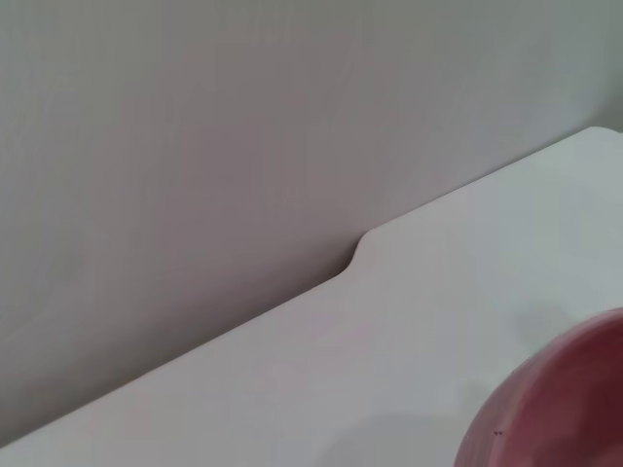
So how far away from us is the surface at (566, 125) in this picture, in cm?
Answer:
59.5
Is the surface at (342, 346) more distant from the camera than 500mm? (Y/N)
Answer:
N.
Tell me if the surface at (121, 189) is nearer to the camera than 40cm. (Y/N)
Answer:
Y.
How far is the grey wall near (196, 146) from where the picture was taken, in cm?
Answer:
29.6
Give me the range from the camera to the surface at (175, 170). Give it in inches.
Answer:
11.7
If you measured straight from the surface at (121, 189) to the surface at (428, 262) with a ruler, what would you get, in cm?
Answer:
24.2
